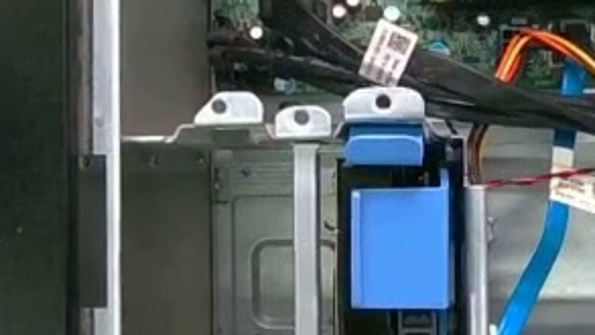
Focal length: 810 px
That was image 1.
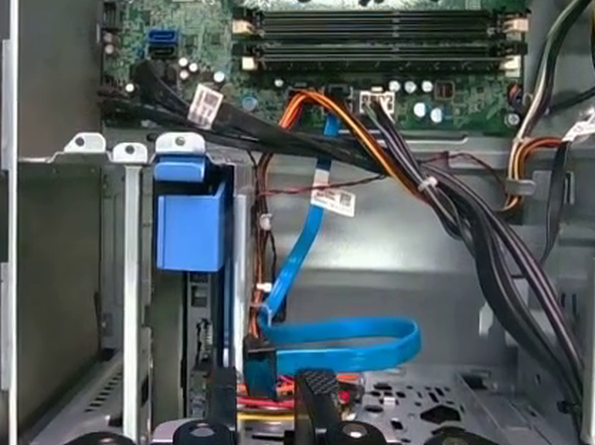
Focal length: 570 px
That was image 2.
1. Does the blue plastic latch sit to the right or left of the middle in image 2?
Left.
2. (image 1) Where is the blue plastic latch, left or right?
Right.
